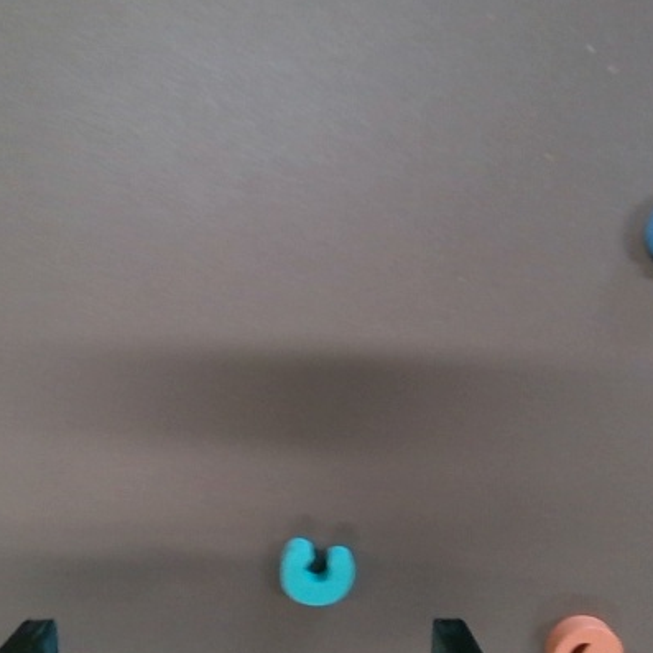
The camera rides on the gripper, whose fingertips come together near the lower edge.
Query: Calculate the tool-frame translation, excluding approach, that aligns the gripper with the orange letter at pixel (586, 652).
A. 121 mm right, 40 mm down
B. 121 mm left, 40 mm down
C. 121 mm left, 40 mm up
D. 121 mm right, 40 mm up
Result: A
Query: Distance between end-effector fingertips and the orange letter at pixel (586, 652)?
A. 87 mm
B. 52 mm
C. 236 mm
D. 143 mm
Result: D
